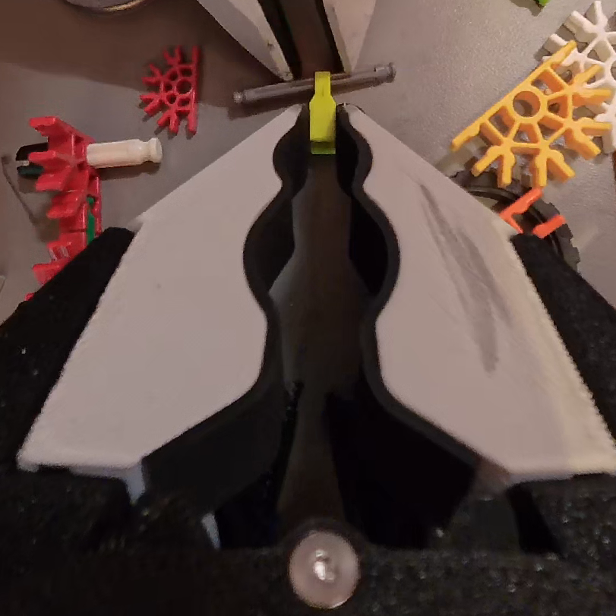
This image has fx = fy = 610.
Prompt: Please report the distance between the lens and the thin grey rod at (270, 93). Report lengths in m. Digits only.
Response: 0.145

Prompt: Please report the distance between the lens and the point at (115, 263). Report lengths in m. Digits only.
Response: 0.090

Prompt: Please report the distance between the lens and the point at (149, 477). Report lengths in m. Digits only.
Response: 0.068

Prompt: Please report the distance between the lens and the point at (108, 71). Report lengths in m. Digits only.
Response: 0.154

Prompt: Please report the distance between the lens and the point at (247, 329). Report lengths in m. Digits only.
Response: 0.081

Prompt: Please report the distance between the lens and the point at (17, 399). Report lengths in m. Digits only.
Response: 0.074

